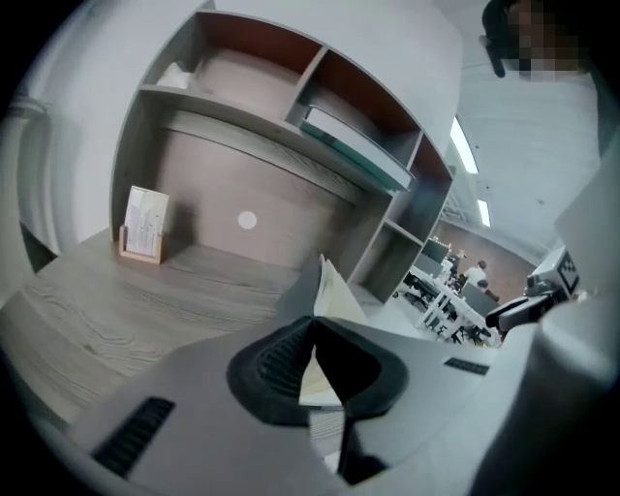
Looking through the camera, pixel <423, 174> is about 475 millimetres away.
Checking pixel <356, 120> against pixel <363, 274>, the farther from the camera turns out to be pixel <363, 274>.
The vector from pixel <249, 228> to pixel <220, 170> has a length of 175 millimetres.
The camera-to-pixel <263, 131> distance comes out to 257 millimetres.
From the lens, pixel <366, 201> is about 422 millimetres away.
